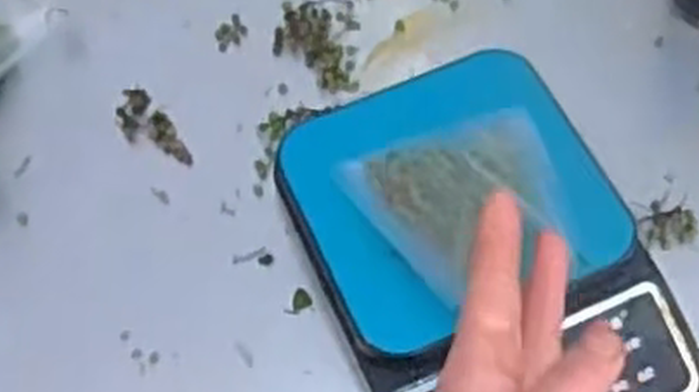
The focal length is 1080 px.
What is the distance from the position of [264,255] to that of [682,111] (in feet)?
0.83

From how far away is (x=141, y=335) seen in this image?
0.57 m

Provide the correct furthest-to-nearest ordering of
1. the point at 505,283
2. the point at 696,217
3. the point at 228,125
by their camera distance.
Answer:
the point at 228,125 > the point at 696,217 > the point at 505,283

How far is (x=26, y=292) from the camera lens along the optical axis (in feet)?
1.96

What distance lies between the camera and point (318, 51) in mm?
660

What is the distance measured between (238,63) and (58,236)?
0.15 m

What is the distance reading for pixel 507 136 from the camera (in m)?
0.53

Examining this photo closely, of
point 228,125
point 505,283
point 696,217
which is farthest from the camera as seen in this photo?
point 228,125

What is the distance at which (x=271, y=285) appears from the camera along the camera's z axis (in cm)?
58.1

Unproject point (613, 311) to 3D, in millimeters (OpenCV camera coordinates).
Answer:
(127, 56, 516)

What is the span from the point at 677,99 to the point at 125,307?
1.089 ft

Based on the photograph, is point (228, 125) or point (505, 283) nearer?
point (505, 283)

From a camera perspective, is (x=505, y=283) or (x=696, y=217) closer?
(x=505, y=283)

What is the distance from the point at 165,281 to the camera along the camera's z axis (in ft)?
1.94

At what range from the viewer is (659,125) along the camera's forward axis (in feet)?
2.01

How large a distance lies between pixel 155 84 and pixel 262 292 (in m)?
0.16

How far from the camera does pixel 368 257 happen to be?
506 mm

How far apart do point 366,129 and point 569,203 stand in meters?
0.11

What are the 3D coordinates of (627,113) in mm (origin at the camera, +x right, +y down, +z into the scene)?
(161, -48, 621)

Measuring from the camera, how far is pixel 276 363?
55.7cm

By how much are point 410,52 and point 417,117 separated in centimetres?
11.7

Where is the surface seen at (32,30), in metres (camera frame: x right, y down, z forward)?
(-0.193, -0.101, 0.674)
